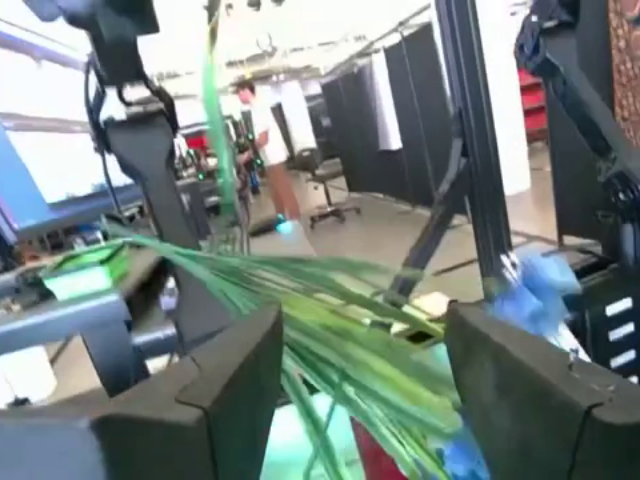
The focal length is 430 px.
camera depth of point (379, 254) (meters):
3.51
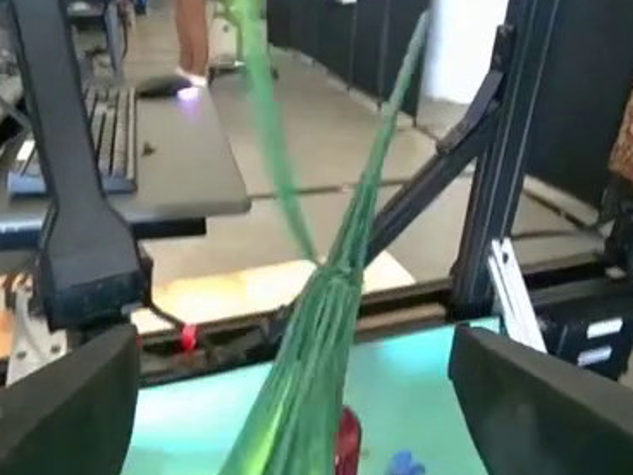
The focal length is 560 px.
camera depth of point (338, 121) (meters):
3.81
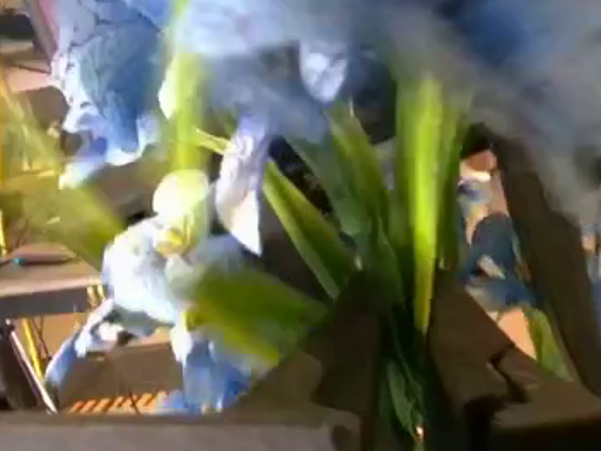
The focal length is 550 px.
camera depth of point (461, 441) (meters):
0.06
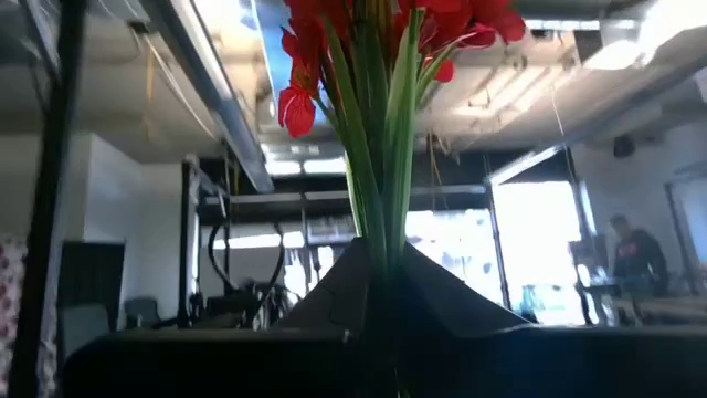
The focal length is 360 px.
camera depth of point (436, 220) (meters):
4.67
